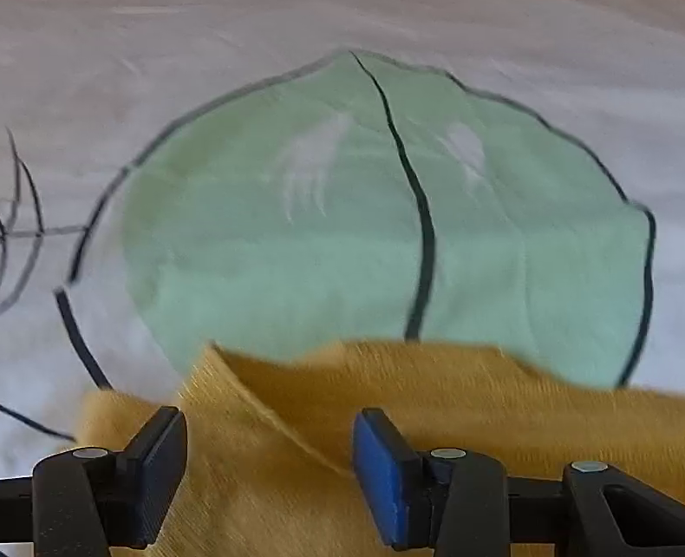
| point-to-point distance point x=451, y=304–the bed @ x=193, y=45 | 23.8 cm |
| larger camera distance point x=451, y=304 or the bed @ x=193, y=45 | the bed @ x=193, y=45 |
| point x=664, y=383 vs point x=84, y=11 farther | point x=84, y=11 |
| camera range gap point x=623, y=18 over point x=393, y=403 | 27.5 cm |
